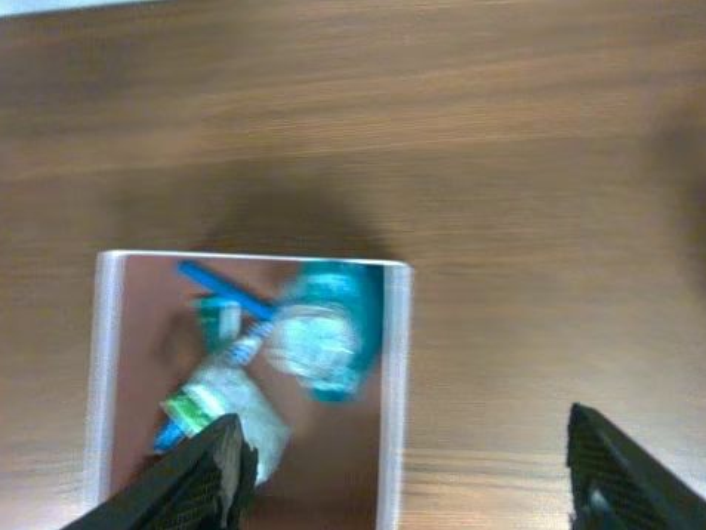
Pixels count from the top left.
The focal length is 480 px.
Q1. Length of the straight line joining point (119, 412) and point (355, 317)?
[1] 0.201 m [2] 0.045 m [3] 0.122 m [4] 0.074 m
A1. 1

Q2. How far away from the viewer does point (355, 317) sit?
[1] 0.131 m [2] 0.070 m [3] 0.243 m
A2. 3

Q3. For my depth test, please say which of point (119, 412) and point (8, 56) is the farther object.
[1] point (119, 412) [2] point (8, 56)
A3. 2

Q4. Can you tell how far point (204, 49) is from the camera?
[1] 0.688 m [2] 0.422 m [3] 0.258 m [4] 1.122 m
A4. 2

Q5. please estimate depth for point (700, 319)
[1] 0.208 m [2] 0.339 m
A5. 2

Q6. Depth to point (258, 231), please.
[1] 0.194 m [2] 0.403 m
A6. 2

